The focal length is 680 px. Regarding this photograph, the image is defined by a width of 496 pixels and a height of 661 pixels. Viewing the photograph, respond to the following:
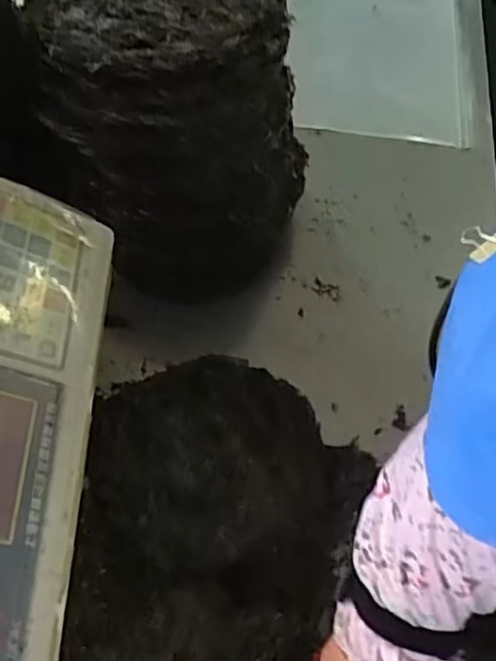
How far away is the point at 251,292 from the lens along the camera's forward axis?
0.686 m

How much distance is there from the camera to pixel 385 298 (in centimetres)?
70.5

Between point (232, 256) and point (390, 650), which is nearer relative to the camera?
point (390, 650)

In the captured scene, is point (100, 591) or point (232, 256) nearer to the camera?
point (100, 591)

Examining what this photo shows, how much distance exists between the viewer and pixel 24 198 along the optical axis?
444 mm

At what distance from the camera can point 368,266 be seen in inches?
28.46

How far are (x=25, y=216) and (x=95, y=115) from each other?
0.113 metres

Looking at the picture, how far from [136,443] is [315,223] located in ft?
1.078

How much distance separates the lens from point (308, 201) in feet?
2.499

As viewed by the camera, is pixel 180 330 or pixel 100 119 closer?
pixel 100 119

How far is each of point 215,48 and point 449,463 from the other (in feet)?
1.129

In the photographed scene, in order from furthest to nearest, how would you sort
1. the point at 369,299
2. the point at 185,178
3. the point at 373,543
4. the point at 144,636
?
the point at 369,299 → the point at 185,178 → the point at 144,636 → the point at 373,543

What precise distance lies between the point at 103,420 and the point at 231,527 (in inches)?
5.50

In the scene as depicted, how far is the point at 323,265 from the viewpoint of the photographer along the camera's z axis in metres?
0.717

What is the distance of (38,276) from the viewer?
0.434 m

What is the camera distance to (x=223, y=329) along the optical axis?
68.9 centimetres

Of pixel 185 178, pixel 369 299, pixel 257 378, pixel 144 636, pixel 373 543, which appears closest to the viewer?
pixel 373 543

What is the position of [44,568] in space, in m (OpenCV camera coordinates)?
(-0.113, 0.132, 0.370)

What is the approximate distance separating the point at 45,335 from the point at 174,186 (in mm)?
198

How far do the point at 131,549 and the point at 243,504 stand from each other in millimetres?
95

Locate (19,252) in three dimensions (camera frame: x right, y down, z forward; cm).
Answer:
(-14.5, -4.9, 42.9)

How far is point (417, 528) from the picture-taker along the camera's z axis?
1.094 feet

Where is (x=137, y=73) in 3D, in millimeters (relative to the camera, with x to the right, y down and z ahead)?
(-78, -182, 483)
